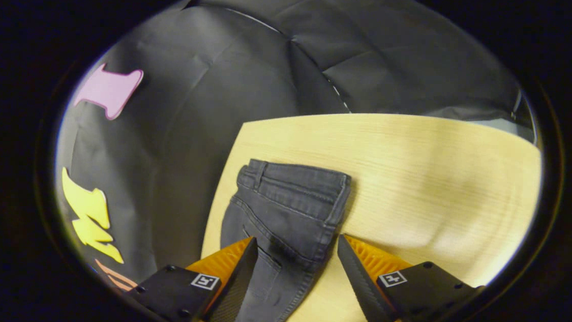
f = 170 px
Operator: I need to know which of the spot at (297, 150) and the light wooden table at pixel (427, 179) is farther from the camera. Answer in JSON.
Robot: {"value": "spot at (297, 150)"}
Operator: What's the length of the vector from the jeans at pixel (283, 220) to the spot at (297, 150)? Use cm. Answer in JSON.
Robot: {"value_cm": 11.7}
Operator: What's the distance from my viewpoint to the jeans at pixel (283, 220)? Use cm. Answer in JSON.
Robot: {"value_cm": 17.2}
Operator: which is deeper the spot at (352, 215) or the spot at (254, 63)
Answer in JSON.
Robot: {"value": "spot at (254, 63)"}
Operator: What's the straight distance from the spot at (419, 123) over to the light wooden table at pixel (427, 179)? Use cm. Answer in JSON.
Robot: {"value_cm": 6.2}
